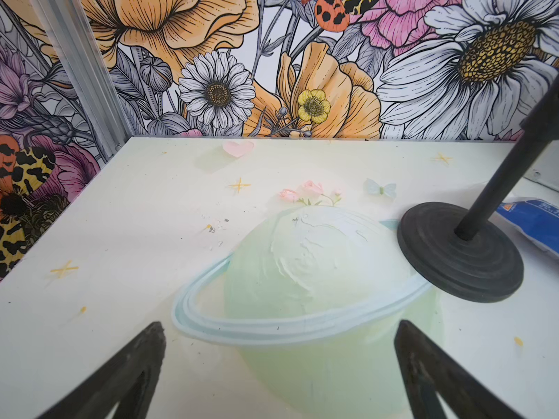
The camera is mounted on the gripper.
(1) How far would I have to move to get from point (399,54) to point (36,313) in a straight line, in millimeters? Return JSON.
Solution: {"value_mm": 535}
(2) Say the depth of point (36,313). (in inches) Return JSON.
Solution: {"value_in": 8.4}
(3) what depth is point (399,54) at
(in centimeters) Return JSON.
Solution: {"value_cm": 36.3}
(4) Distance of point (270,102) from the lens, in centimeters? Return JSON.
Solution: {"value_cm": 41.2}
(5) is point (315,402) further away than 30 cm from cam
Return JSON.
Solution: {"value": false}
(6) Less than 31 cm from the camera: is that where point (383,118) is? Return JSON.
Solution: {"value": false}
